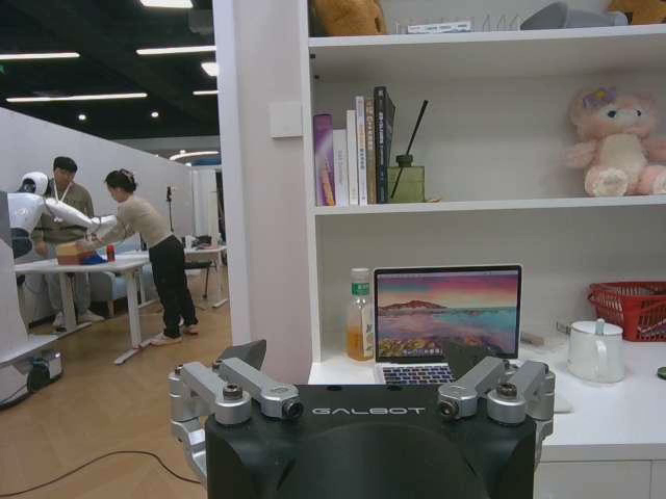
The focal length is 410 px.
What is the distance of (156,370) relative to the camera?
9.321ft

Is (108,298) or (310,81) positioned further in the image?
(108,298)

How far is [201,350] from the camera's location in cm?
322.6

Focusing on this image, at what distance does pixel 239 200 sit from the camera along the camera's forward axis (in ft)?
3.629

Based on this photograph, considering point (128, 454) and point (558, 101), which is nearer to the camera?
point (558, 101)

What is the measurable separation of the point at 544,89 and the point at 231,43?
0.832m

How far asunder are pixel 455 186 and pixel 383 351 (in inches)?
19.95

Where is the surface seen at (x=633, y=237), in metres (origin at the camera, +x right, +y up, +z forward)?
(0.811, 0.046, 1.100)

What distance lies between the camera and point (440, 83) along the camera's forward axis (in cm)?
106.4

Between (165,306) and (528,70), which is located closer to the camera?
(528,70)

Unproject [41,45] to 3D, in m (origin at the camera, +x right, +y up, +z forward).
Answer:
(-3.334, 2.381, 4.612)

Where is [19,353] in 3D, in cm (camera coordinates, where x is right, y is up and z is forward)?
(-186.1, -58.9, 239.1)

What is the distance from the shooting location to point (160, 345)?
3.377 meters

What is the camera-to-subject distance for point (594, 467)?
58.0 centimetres

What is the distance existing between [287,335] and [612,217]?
0.946m

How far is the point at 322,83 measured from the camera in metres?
1.056

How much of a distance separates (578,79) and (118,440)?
7.743 ft

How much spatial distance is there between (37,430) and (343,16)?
95.73 inches

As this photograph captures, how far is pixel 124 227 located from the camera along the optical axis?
3.115 meters

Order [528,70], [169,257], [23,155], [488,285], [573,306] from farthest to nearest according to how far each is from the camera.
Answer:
[23,155]
[169,257]
[573,306]
[528,70]
[488,285]

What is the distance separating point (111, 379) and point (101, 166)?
9.117ft

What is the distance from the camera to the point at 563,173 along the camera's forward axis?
3.562 ft

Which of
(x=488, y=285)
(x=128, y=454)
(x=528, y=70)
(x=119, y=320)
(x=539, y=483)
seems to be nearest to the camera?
(x=539, y=483)
